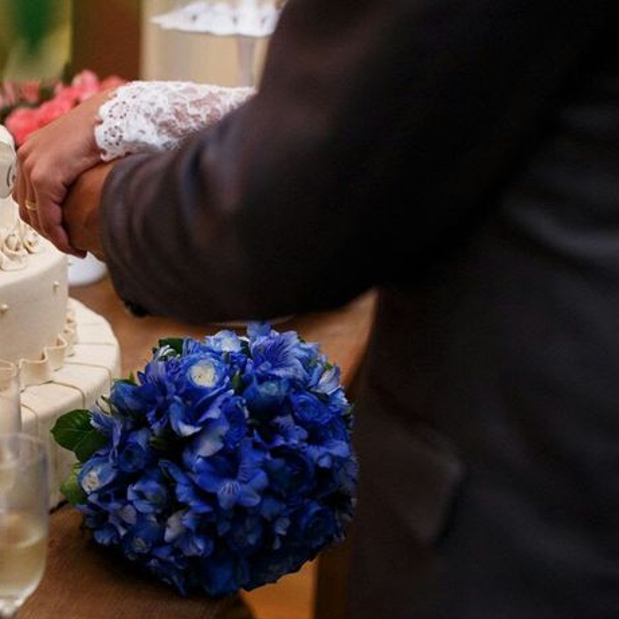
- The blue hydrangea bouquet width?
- around 0.24 m
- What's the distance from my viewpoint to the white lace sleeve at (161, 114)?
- around 1.49 m
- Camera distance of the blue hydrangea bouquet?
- around 1.60 m
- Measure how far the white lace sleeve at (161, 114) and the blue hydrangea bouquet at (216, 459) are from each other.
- around 0.29 m
